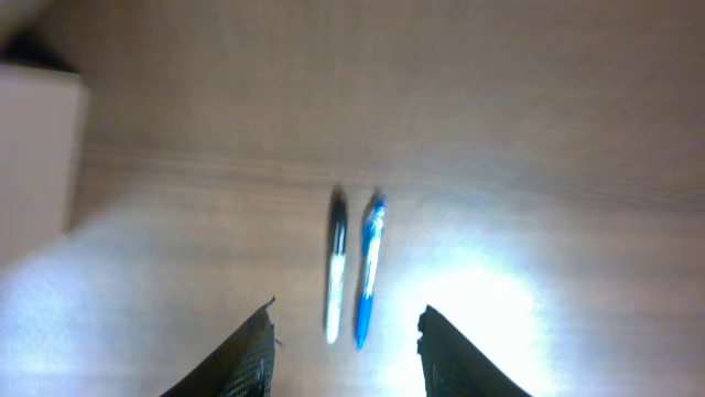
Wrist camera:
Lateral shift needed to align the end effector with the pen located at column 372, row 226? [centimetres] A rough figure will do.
Right: 2 centimetres
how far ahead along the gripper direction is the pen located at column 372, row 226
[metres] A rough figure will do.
Roughly 0.19 metres
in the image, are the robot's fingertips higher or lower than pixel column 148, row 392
Higher
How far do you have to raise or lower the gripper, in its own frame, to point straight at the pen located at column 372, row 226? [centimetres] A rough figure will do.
Down: 8 centimetres
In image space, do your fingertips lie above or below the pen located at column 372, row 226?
Below
